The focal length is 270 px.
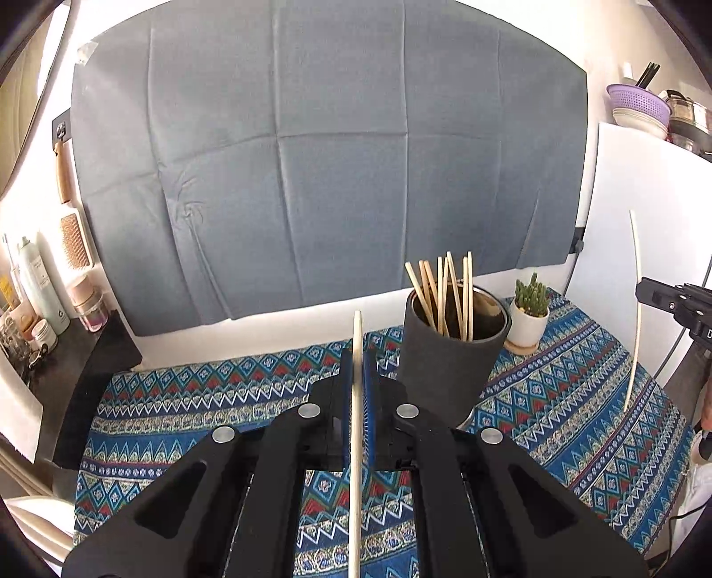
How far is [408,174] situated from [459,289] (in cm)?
24.4

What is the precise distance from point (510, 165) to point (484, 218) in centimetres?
13.3

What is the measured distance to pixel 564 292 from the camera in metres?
0.760

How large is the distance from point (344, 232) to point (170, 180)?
0.309 meters

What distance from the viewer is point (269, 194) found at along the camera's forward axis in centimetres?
39.2

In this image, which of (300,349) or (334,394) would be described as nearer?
(334,394)

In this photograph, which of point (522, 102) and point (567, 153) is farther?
point (567, 153)

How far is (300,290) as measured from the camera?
1.636ft

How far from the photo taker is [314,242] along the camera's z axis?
0.455m

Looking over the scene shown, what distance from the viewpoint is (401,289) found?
0.559 m

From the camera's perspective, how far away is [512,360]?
394mm

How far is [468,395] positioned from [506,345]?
0.212 m

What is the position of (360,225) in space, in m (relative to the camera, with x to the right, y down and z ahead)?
(0.009, -0.112, 0.460)

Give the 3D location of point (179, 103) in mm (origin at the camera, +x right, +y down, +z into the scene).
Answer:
(-262, -279, 273)

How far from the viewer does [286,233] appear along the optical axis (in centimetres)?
43.4

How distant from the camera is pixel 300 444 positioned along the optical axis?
67 millimetres

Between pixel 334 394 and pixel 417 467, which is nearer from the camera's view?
pixel 417 467

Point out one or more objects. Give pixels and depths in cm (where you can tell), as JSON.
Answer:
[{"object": "white pot", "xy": [530, 311], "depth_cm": 38.7}, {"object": "pale chopstick", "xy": [356, 445]}, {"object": "grey sheet", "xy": [329, 156], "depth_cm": 38.6}, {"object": "dark cylindrical holder", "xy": [450, 356], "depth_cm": 22.4}, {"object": "blue patterned cloth", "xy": [200, 400], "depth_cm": 33.3}]
